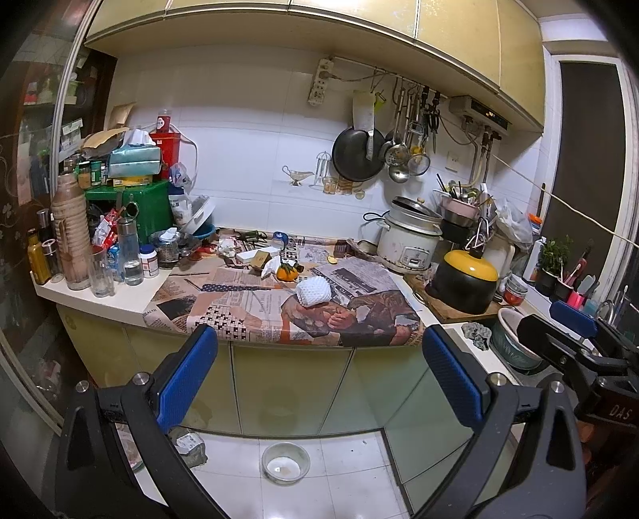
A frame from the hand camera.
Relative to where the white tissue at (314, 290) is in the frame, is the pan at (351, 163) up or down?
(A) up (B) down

A

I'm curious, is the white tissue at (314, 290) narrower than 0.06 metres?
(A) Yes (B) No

B

